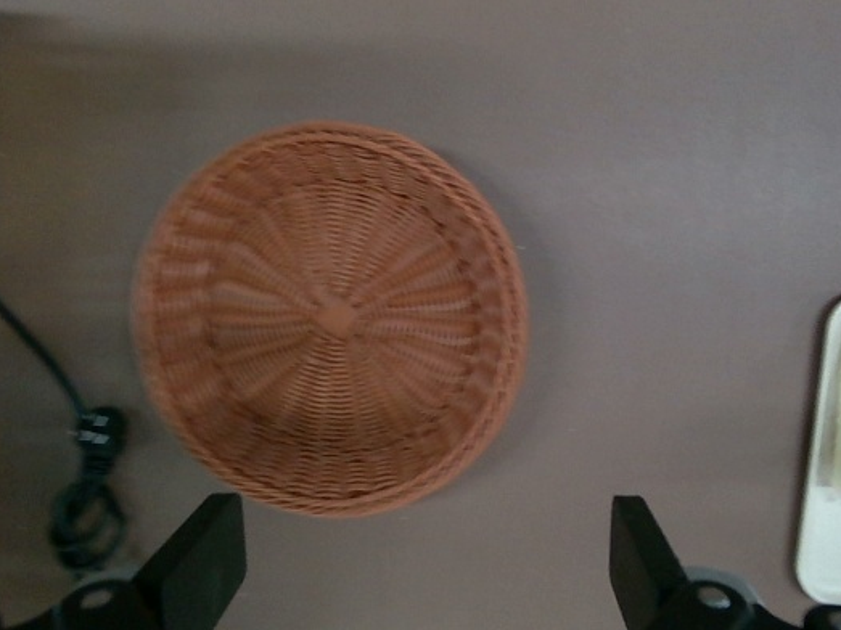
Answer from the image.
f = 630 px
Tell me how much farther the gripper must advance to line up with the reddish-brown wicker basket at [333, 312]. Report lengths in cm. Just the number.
34.2
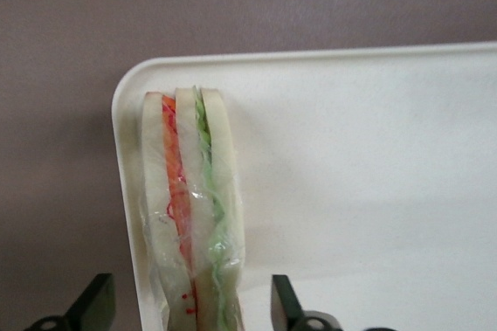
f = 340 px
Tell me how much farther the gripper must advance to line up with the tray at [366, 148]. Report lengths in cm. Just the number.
6.5
